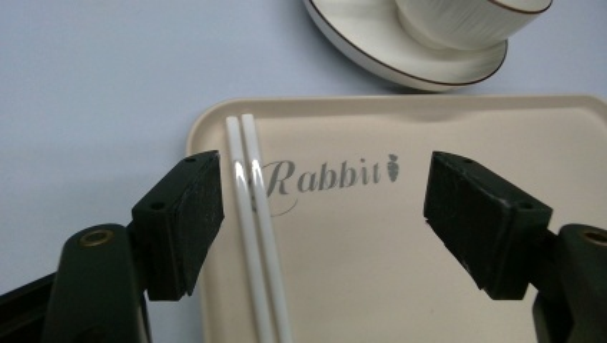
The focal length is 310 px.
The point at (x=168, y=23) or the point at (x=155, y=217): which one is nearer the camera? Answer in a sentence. In the comparison between the point at (x=168, y=23) and the point at (x=155, y=217), the closer to the camera is the point at (x=155, y=217).
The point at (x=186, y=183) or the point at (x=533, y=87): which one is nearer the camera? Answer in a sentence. In the comparison between the point at (x=186, y=183) and the point at (x=533, y=87), the closer to the camera is the point at (x=186, y=183).
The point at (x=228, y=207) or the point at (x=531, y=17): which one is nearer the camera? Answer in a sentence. In the comparison between the point at (x=228, y=207) and the point at (x=531, y=17), the closer to the camera is the point at (x=228, y=207).
